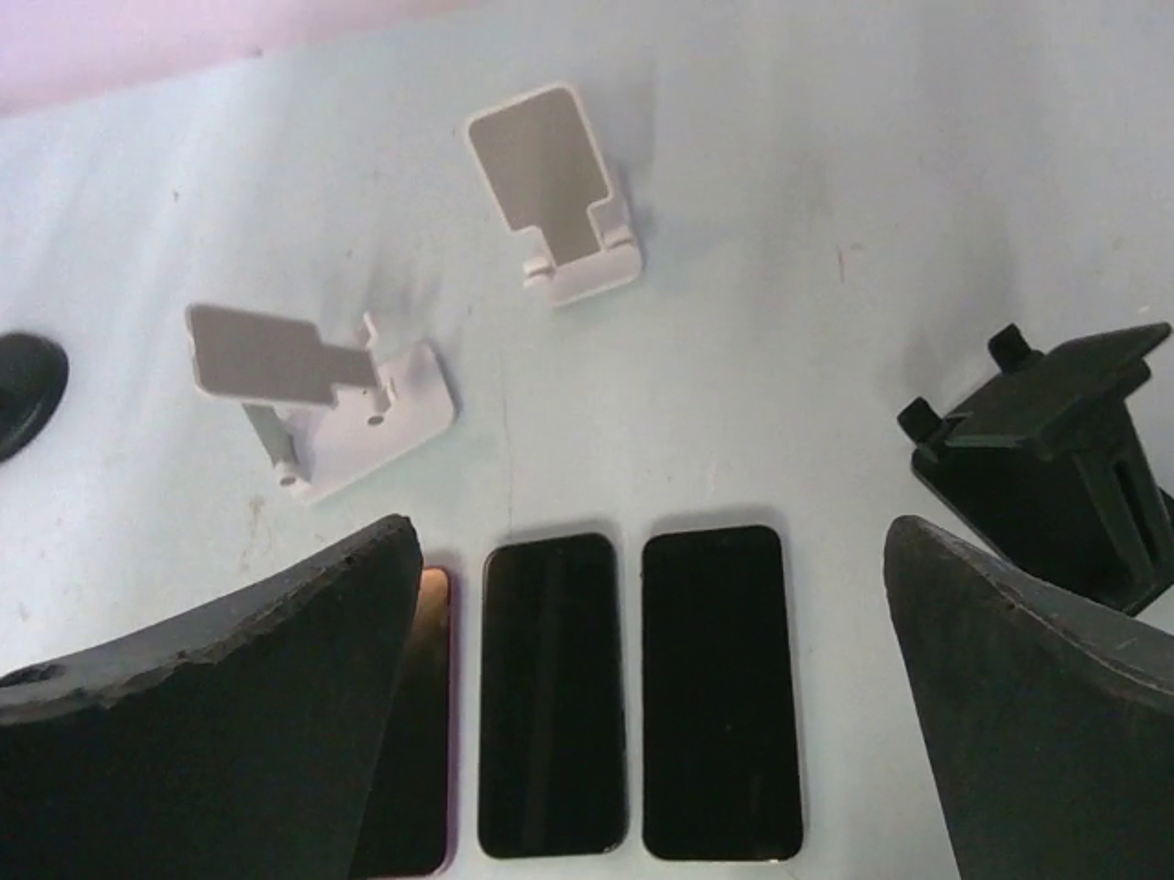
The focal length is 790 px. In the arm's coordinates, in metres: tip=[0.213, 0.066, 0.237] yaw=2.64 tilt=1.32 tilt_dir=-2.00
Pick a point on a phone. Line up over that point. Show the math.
Phone: pixel (723, 783)
Going straight down, the gripper lands at: (786, 687)
Error right in the image ≈ -0.030 m
Error up in the image ≈ -0.039 m
Image right, in the arm's axes = (cos(yaw), sin(yaw)) = (cos(2.64), sin(2.64)) = (-0.877, 0.481)
Image up, in the arm's axes = (-sin(yaw), cos(yaw)) = (-0.481, -0.877)
Move = error right × image right + error up × image up = -0.030 × (-0.877, 0.481) + (-0.039) × (-0.481, -0.877) = (0.045, 0.020) m
Goal = tip + move = (0.213, 0.066) + (0.045, 0.020) = (0.258, 0.086) m
Length of the move = √(0.045² + 0.020²) = 0.049 m
Already lined up (within 0.02 m)? 0.049 ≥ 0.02, so no
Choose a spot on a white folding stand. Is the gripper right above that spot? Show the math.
White folding stand: pixel (556, 193)
Going straight down, the gripper lands at: (786, 687)
Error right in the image ≈ -0.102 m
Error up in the image ≈ 0.261 m
Image right, in the arm's axes = (cos(yaw), sin(yaw)) = (cos(2.64), sin(2.64)) = (-0.877, 0.481)
Image up, in the arm's axes = (-sin(yaw), cos(yaw)) = (-0.481, -0.877)
Move = error right × image right + error up × image up = -0.102 × (-0.877, 0.481) + 0.261 × (-0.481, -0.877) = (-0.036, -0.278) m
Goal = tip + move = (0.213, 0.066) + (-0.036, -0.278) = (0.177, -0.212) m
Length of the move = √((-0.036)² + (-0.278)²) = 0.280 m
Lined up (within 0.02 m)? 0.280 ≥ 0.02, so no
